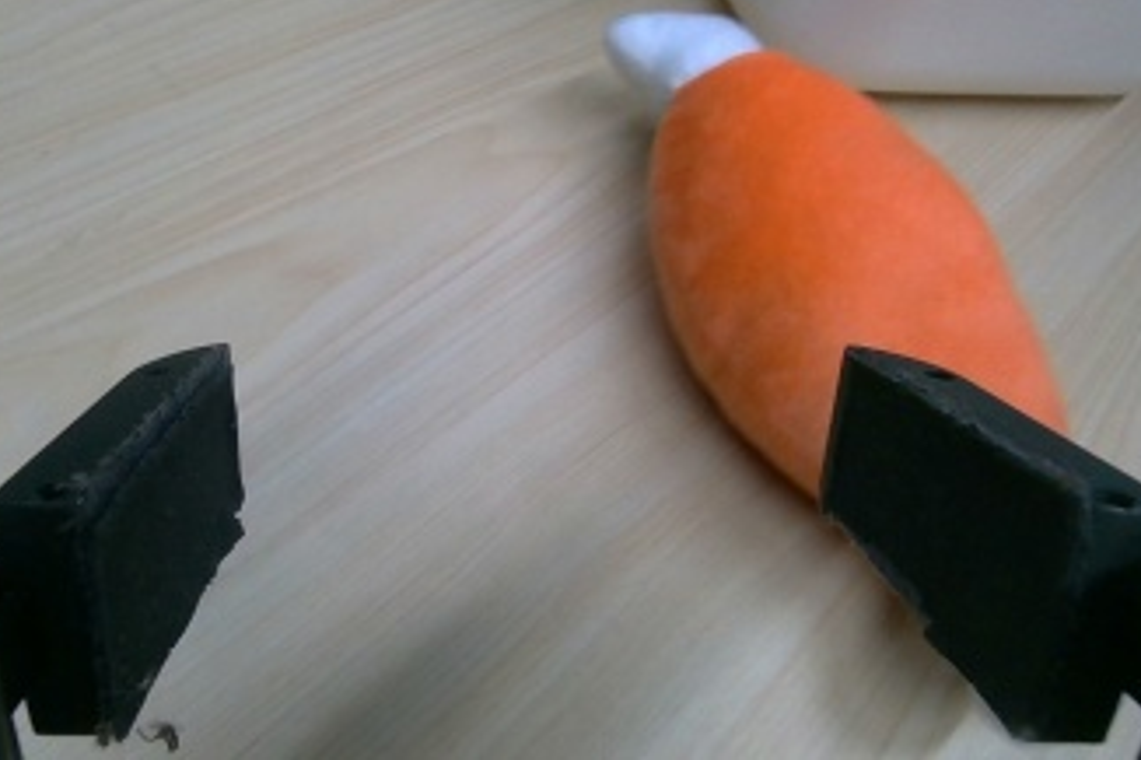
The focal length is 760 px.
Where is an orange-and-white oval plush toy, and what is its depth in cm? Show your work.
Pixel: (824, 243)
Opposite edges: (662, 289), (958, 182)
Apparent size = sqrt((958 - 662)^2 + (289 - 182)^2) = 315 px
True size: about 6.9 cm
Distance from the camera = focal length * true size / apparent size = 760 * 6.9 / 315 = 16.6 cm
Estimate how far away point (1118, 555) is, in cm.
6.3
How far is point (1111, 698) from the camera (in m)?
0.07
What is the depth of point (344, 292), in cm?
19.2
